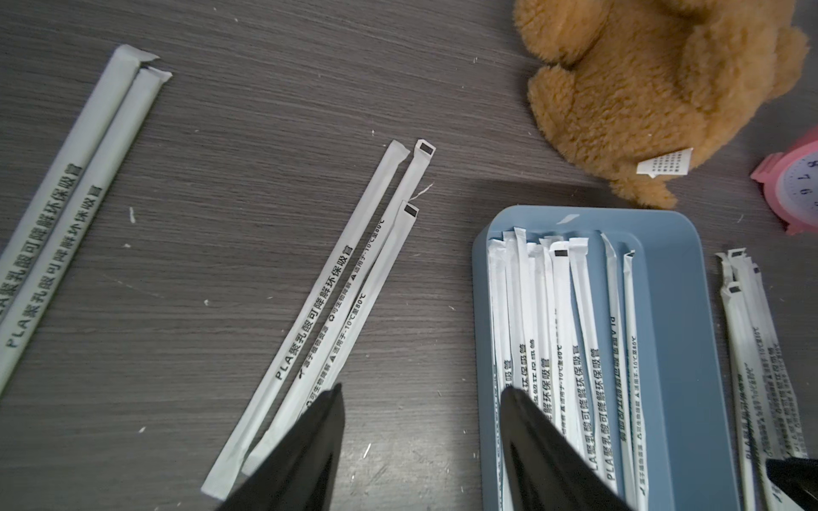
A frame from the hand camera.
Question: In the wrist view, how should the gripper be shifted to sit in line with the storage box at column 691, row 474?
Answer: Getting the TCP in line with the storage box takes 0.211 meters to the right and 0.156 meters down.

Question: What's the remaining forward stroke to the storage box?
Answer: Moving straight along its axis, the tool tip reaches the level of the storage box after 0.058 meters.

